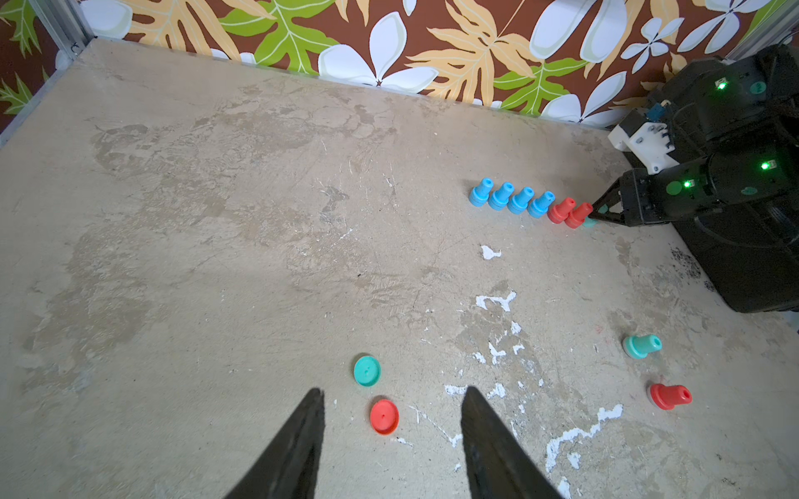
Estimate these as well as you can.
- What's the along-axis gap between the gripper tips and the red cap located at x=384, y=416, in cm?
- That'd be 10.1 centimeters.
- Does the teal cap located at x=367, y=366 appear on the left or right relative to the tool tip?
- Confirmed: left.
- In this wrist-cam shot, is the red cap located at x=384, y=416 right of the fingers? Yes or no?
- No
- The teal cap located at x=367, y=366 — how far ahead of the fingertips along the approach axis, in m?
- Roughly 0.133 meters.
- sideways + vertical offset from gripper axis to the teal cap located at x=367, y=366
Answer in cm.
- Shift 2.8 centimeters to the left and 13.6 centimeters down.
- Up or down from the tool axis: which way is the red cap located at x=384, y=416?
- In the gripper's frame, the vertical direction toward the red cap located at x=384, y=416 is down.
